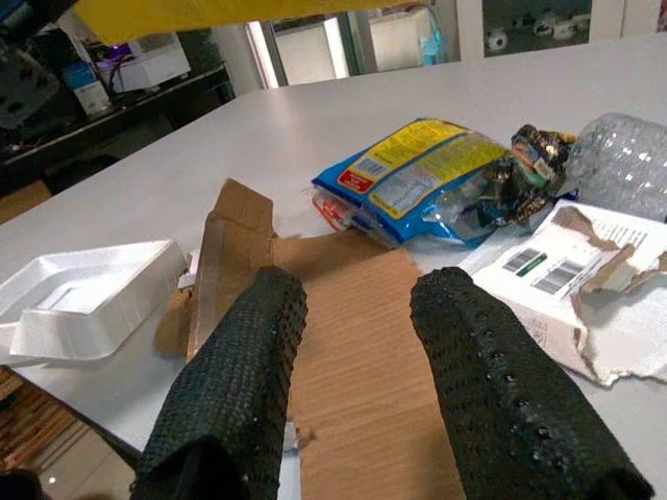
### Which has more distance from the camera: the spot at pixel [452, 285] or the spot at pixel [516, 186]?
The spot at pixel [516, 186]

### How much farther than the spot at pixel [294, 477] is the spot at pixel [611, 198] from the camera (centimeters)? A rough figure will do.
Approx. 6 cm

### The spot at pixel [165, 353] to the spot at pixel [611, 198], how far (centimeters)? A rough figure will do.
Approx. 28 cm

